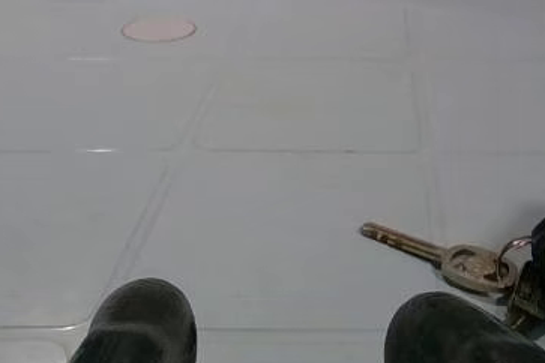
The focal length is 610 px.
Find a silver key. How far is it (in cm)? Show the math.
Pixel: (469, 264)
Edge pixels: (364, 236), (515, 281)
Size in pixels = √((515 - 364)² + (281 - 236)²) = 158 px
Real size ≈ 5.1 cm
Depth = focal length × real size / size in pixels = 610 × 5.1 / 158 = 19.7 cm
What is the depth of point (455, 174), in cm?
24.8
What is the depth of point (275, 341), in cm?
17.6
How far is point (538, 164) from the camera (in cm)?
25.4
